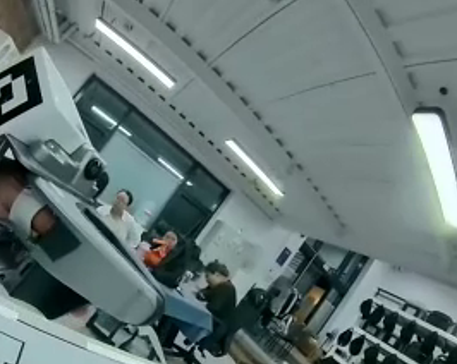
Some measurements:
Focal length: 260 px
Camera distance of the spot at <306, 306>? 5.13 m, roughly.
So how far away from us is the spot at <207, 162> in this picture? I'd estimate 5.20 m.
How far does the camera sit from the spot at <236, 275>? Close to 5.03 m.
Compute the depth of the spot at <440, 346> in camera coordinates. I'd say 1.90 m.
What is the distance between the camera and the spot at <188, 333>? Estimated at 1.72 m.
Determine the distance from the spot at <236, 275> to the spot at <306, 306>. The distance is about 1.79 m.
What's the distance to the spot at <218, 71> from the camera position? I'd estimate 3.16 m.
